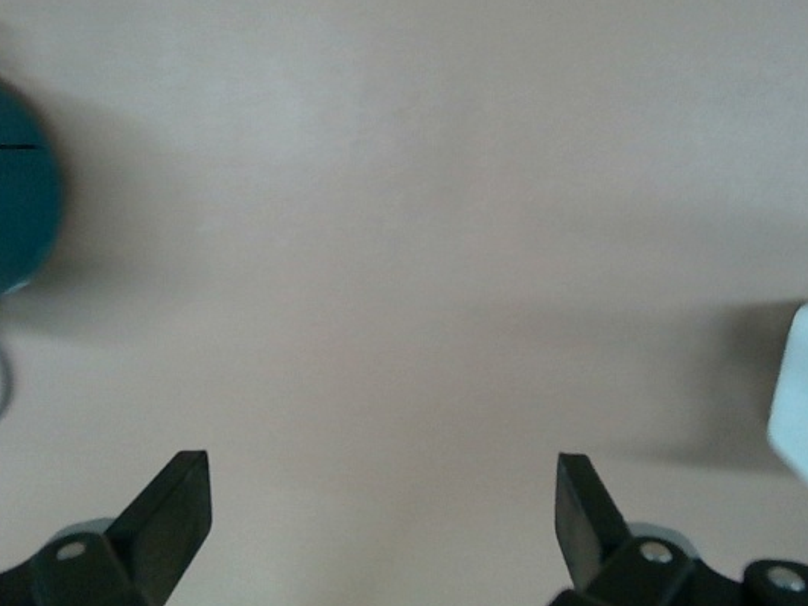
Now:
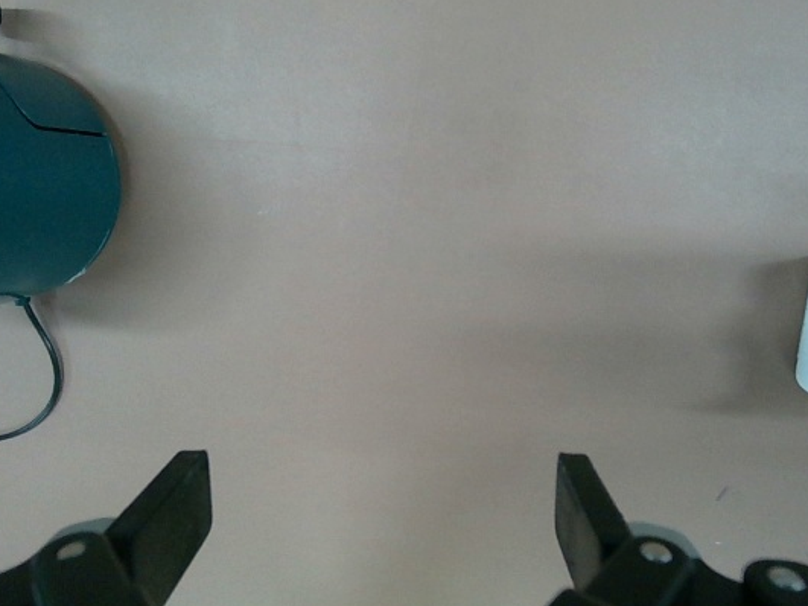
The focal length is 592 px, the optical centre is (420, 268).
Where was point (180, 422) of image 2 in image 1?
[123, 435]
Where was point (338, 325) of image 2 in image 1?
[279, 347]
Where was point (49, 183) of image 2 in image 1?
out of view
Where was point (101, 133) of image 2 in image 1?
[37, 145]
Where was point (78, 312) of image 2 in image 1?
[24, 321]
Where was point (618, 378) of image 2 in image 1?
[572, 419]
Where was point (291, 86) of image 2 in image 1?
[232, 98]
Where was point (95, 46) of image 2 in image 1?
[36, 53]
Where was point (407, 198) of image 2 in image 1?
[350, 220]
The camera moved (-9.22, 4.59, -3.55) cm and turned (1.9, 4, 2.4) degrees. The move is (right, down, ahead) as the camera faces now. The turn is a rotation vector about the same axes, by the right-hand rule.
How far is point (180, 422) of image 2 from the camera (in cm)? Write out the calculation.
Same point in image 1: (123, 435)
Lens distortion: small
Without the rotation = (123, 435) rotated by (-1.9, -4, -2.4) degrees = (74, 477)
Parallax in x = 74 - 180 = -106 px
Pixels from centre = 74 - 420 = -346 px
Depth = (focal length · move right - pixels from centre · move ahead) / parallax = (592 · (-9.22) - (-346) · (-3.55)) / (-106) = (-5458.24 - 1228.3) / (-106) = -6686.54 / (-106) = 63.1 cm
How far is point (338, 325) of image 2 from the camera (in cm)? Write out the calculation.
Same point in image 1: (279, 347)
Lens distortion: small
Without the rotation = (279, 347) rotated by (-1.9, -4, -2.4) degrees = (238, 376)
Parallax in x = 238 - 338 = -100 px
Pixels from centre = 238 - 420 = -182 px
Depth = (focal length · move right - pixels from centre · move ahead) / parallax = (592 · (-9.22) - (-182) · (-3.55)) / (-100) = (-5458.24 - 646.1) / (-100) = -6104.34 / (-100) = 61.0 cm
